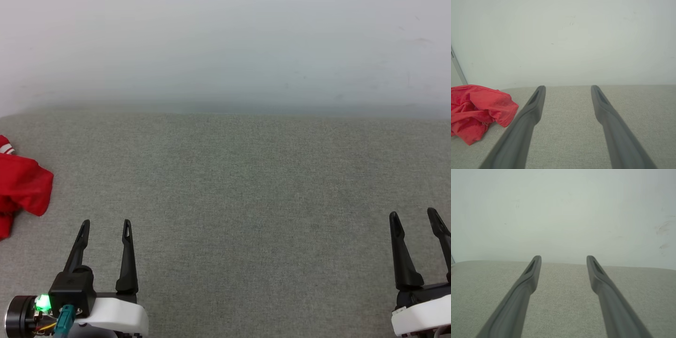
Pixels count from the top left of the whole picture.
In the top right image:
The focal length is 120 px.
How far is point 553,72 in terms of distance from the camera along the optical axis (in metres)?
0.688

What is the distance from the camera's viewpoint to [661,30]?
0.513 m

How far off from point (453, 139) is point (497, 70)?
50.3cm

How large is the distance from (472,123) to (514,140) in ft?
0.962

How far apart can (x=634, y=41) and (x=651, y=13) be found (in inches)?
5.66

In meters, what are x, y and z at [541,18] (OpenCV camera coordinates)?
(-0.112, -0.332, 0.570)

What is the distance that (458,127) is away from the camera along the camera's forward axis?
261 mm

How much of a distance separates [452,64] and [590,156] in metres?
0.912

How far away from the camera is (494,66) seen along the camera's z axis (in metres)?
0.724

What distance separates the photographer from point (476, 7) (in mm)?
584

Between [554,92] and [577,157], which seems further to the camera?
[554,92]

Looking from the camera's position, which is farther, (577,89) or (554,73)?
(554,73)

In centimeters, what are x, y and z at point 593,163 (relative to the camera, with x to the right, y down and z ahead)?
(5.4, 14.5, 20.6)

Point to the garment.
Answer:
[472, 110]

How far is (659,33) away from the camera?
0.522 m

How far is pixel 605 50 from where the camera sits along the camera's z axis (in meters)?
0.594

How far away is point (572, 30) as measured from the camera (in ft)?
1.883

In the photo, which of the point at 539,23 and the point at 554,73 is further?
the point at 554,73
